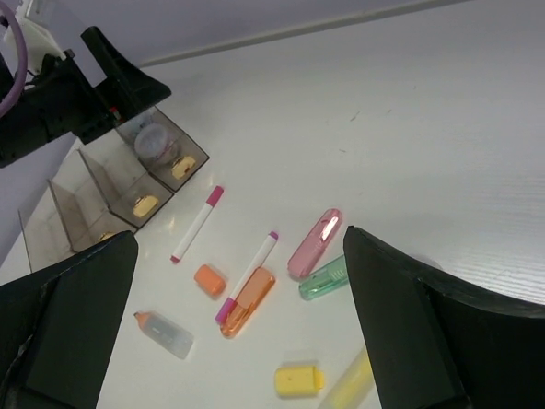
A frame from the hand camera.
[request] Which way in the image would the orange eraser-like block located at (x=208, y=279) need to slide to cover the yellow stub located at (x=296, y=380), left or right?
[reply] right
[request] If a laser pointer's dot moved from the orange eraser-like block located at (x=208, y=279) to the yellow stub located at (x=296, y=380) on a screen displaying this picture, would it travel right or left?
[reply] right
